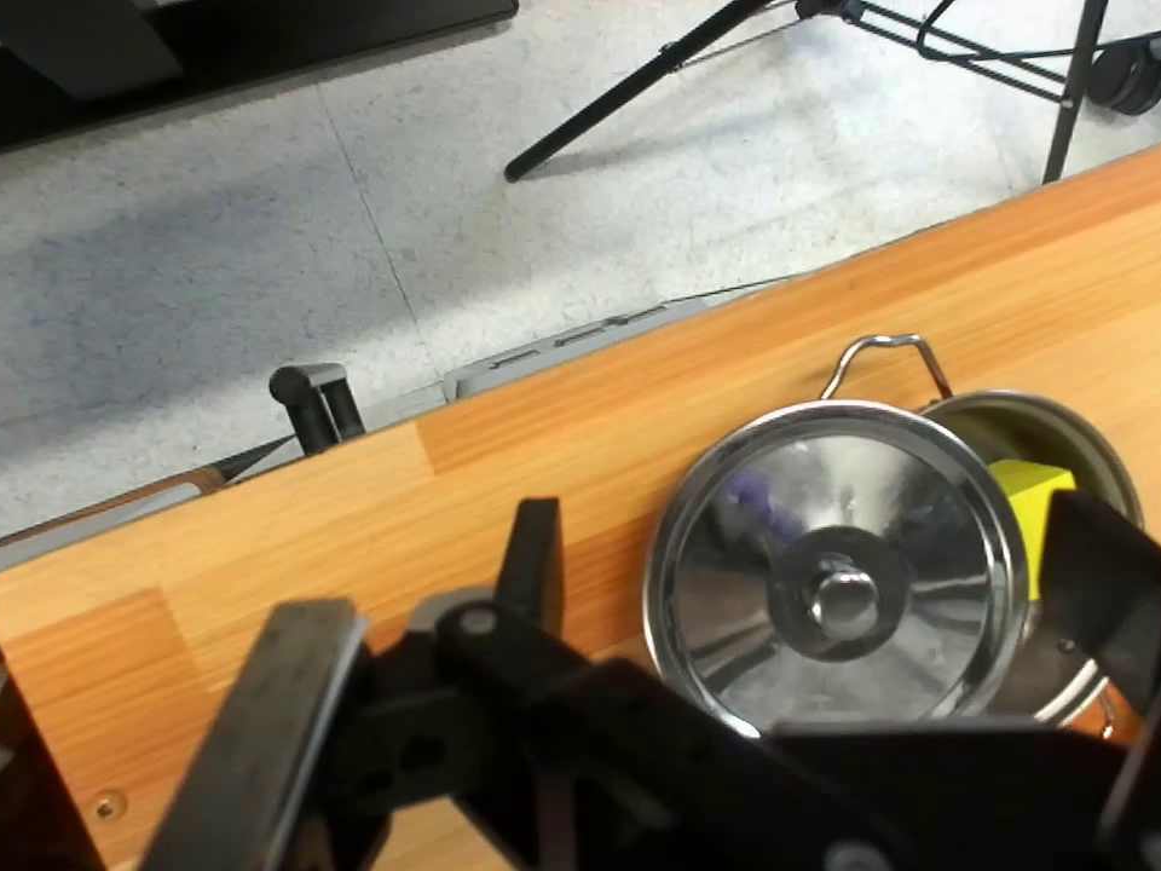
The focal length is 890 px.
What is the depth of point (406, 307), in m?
0.78
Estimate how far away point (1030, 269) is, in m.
0.27
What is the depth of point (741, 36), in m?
0.84
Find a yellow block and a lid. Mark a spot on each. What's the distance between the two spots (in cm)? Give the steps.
Yellow block: at (1029, 479), depth ≈ 24.6 cm
Lid: at (836, 582), depth ≈ 22.4 cm
Gap in the image plane ≈ 6.3 cm
Depth gap = 24.6 − 22.4 = 2.2 cm
Straight-line distance = √(gap in the image plane² + depth gap²) = √(6.3² + 2.2²) = 6.7 cm
